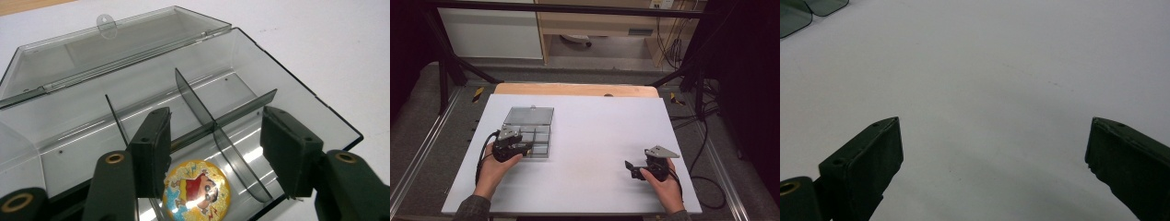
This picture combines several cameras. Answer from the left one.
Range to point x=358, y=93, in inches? Approx. 8 in
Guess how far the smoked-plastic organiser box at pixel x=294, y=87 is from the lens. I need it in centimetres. Approx. 14 cm
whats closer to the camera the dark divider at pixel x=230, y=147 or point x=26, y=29 The dark divider at pixel x=230, y=147
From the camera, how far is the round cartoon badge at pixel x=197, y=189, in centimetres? Approx. 13 cm
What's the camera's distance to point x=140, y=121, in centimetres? Approx. 16 cm
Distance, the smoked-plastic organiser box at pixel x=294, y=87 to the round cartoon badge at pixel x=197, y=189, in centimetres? Approx. 10 cm
